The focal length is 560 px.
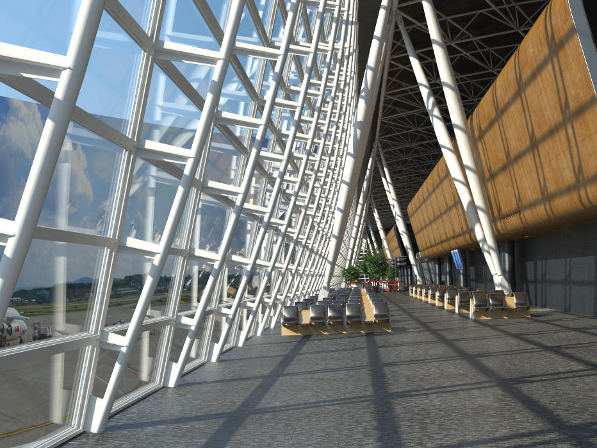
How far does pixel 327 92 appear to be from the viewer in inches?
952

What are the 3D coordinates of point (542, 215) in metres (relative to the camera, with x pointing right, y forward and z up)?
(7.73, 18.05, 0.25)

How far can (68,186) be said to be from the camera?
540 cm

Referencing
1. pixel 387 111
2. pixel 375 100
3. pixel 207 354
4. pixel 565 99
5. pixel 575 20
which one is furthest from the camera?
pixel 387 111

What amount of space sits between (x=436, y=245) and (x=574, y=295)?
2129 centimetres

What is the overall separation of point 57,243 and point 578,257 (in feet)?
61.6

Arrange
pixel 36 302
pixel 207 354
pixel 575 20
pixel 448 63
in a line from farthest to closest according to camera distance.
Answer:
pixel 448 63, pixel 575 20, pixel 207 354, pixel 36 302

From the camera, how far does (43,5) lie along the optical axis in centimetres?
466

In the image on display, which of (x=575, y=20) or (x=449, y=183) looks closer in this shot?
(x=575, y=20)

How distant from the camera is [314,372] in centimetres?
978

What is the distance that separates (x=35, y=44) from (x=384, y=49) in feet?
83.8

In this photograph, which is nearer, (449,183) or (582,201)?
(582,201)

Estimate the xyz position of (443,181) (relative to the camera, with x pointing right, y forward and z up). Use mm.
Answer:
(8140, 32186, 2331)

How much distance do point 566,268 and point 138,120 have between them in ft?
61.2

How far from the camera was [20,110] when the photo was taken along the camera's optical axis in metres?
4.56

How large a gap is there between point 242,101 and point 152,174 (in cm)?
420

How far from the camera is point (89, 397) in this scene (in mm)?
6353

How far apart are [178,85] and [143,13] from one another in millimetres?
1419

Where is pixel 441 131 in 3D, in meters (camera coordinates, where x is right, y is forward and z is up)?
(6.60, 26.72, 4.23)

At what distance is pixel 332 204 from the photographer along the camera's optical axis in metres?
28.0

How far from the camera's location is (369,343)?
45.0 feet

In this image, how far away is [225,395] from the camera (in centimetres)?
808

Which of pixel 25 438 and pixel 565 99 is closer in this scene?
pixel 25 438
